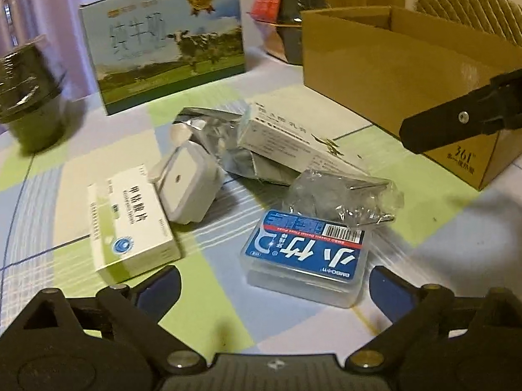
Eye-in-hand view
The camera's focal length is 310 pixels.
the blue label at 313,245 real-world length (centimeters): 7.3
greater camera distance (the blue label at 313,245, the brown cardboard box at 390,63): brown cardboard box
